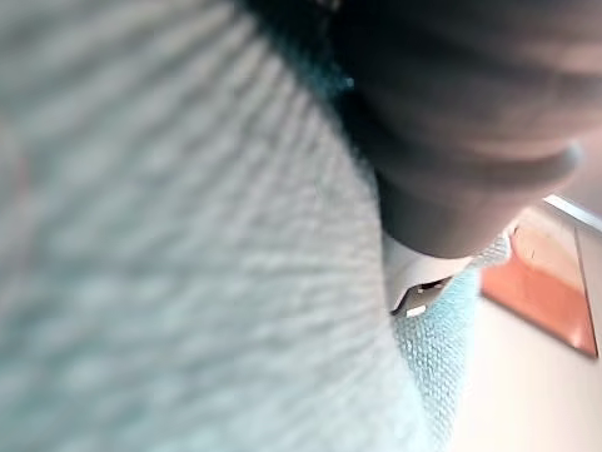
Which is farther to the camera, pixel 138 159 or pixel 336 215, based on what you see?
pixel 336 215

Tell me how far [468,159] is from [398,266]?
26 mm

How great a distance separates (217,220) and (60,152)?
0.015 meters

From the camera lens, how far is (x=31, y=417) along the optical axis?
0.100ft

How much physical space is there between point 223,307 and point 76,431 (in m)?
0.016

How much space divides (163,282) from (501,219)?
0.055 m

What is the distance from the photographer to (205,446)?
3.8 cm

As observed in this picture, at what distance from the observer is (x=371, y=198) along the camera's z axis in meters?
0.066

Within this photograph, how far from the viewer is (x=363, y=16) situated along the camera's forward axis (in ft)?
0.175

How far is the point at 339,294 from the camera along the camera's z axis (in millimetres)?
75

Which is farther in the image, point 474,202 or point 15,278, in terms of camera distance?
point 474,202

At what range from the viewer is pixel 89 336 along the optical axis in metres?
0.033

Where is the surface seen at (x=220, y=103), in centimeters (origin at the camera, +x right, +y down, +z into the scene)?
(-0.9, -1.4, 4.3)

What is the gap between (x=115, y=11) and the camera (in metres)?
0.036

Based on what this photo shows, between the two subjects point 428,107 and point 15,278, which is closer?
point 15,278

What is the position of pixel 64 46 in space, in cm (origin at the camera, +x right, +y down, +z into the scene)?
(-2.0, -1.5, 3.3)

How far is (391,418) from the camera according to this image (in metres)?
0.059

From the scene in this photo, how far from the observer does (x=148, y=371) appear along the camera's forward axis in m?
0.036

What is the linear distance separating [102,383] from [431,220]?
0.055 metres

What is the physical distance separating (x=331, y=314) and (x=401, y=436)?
2.3cm

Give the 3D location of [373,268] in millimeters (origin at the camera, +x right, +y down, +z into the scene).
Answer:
(12, 7, 64)
